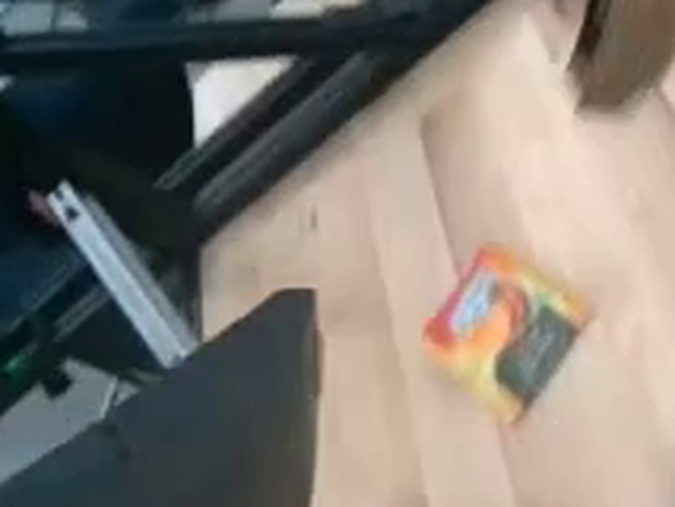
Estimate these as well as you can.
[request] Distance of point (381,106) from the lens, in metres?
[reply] around 0.646 metres
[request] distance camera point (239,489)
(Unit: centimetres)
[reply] around 7.4 centimetres
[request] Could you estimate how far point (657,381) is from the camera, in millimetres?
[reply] around 416 millimetres
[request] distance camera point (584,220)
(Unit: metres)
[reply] around 0.480 metres
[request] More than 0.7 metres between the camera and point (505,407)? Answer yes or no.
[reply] no
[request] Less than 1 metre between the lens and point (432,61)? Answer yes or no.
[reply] yes
